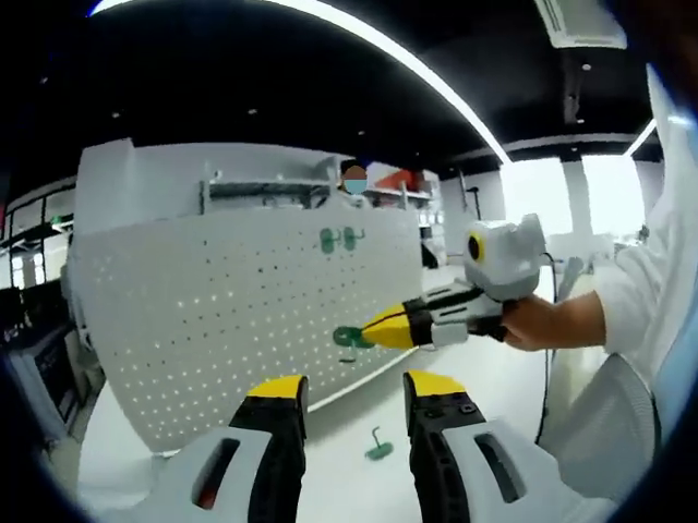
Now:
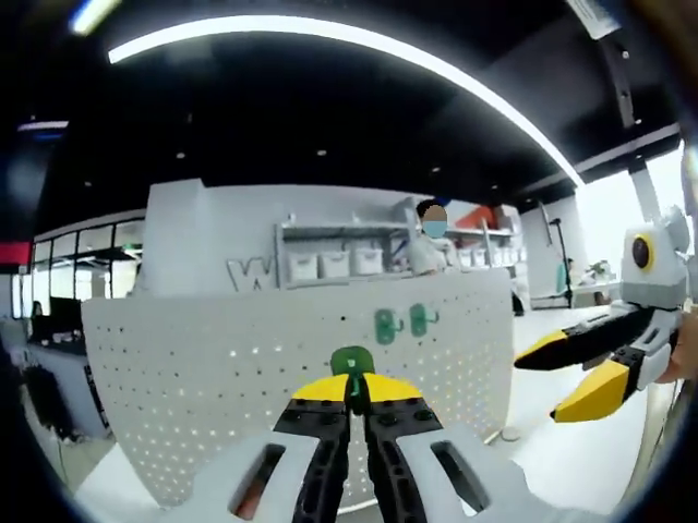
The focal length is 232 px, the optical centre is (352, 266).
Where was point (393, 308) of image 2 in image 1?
[332, 228]
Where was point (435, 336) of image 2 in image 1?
[361, 251]
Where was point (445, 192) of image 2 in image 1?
[369, 154]
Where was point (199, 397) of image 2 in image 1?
[196, 300]
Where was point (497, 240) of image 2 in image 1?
[416, 202]
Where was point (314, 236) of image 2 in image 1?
[239, 193]
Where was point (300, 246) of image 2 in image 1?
[226, 203]
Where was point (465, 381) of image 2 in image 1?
[385, 290]
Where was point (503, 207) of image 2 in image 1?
[424, 172]
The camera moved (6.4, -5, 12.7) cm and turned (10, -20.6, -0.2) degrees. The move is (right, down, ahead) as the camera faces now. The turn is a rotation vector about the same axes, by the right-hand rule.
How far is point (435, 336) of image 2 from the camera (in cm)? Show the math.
Match in image 1: (361, 251)
Lens distortion: too large to triangulate
Depth ≈ 30.4 cm
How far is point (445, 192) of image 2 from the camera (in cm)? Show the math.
Match in image 1: (369, 154)
Lens distortion: too large to triangulate
Depth ≈ 357.4 cm
